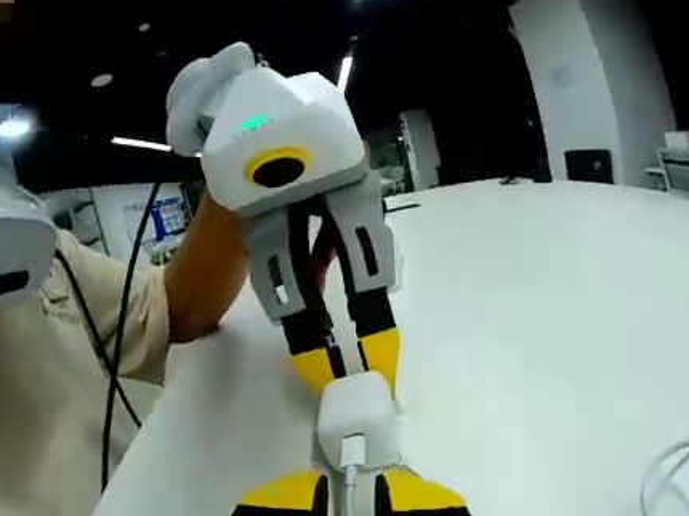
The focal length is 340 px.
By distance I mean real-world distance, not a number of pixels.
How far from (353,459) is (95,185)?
563.6cm

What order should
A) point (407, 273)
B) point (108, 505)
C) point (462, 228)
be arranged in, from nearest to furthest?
1. point (108, 505)
2. point (407, 273)
3. point (462, 228)

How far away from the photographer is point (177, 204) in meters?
5.493

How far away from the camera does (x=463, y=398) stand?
179mm

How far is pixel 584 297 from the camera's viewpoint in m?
0.252

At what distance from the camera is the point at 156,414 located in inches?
9.05

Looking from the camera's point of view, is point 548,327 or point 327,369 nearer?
point 327,369

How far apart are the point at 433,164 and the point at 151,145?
4.380 m

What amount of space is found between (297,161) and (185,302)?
0.283 meters

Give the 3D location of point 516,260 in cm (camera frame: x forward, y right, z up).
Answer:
(39.1, 21.7, 0.3)

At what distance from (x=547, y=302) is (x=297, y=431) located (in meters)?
0.237

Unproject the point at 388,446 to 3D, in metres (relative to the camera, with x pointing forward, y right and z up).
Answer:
(0.134, 0.020, -0.084)

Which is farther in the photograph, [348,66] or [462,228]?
[348,66]

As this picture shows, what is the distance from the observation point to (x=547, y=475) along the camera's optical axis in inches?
4.20

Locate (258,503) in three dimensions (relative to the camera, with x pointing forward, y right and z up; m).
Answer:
(0.071, -0.024, -0.064)

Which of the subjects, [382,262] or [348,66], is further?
[348,66]

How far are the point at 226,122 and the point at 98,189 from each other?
18.679 feet

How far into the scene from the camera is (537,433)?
13.3 centimetres

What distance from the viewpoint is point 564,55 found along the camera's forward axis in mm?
2042

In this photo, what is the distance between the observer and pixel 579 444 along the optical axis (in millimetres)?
115

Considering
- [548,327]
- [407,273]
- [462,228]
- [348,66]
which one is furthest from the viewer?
[348,66]

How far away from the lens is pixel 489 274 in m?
0.365

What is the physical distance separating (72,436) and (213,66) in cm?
31.6
